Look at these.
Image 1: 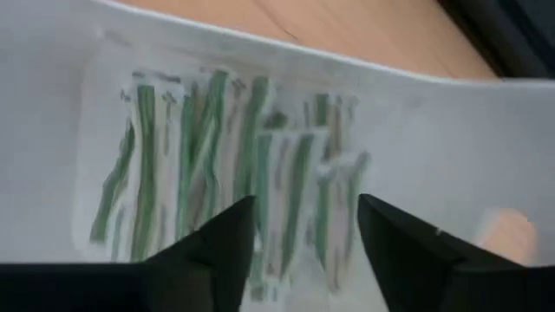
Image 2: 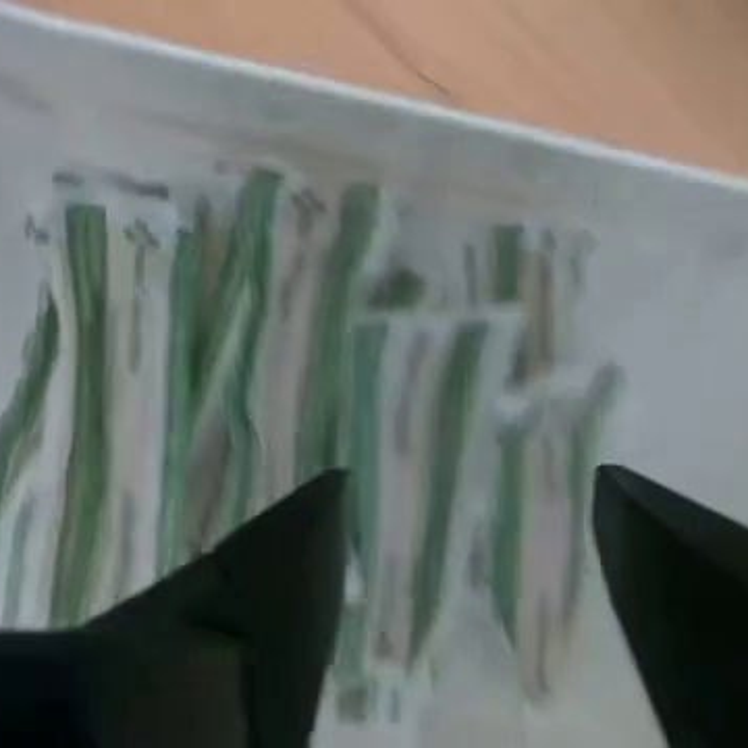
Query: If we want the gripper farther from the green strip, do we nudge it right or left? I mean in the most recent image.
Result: right
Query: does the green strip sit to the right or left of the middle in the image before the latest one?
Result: left
